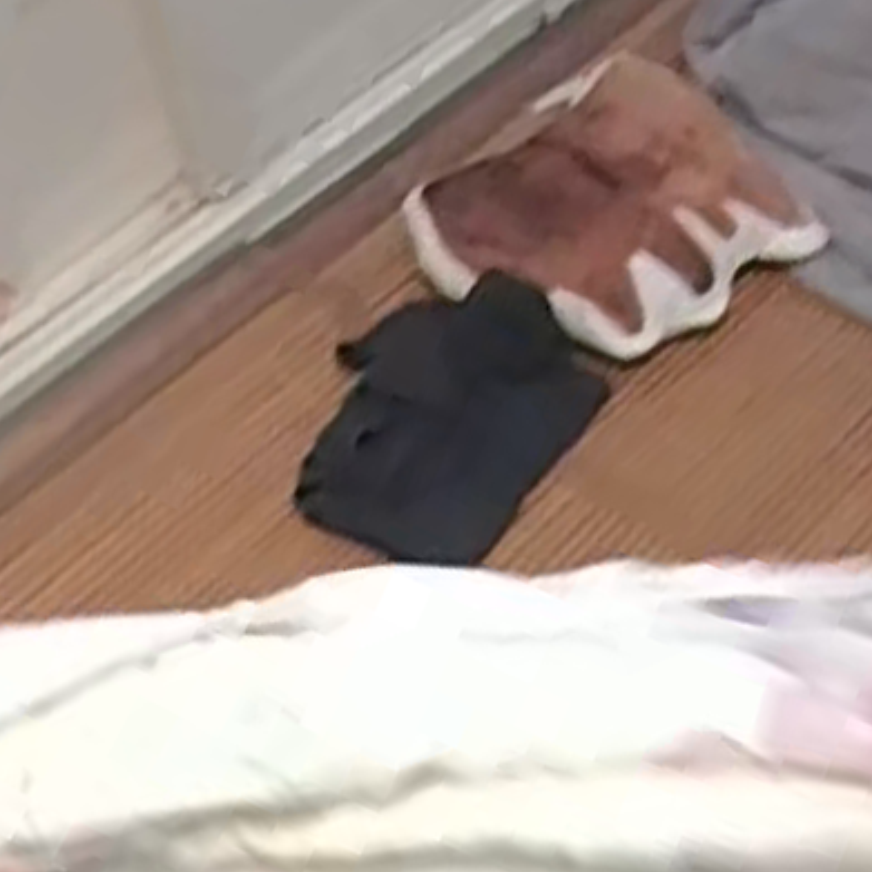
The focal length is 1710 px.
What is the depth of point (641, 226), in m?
1.20
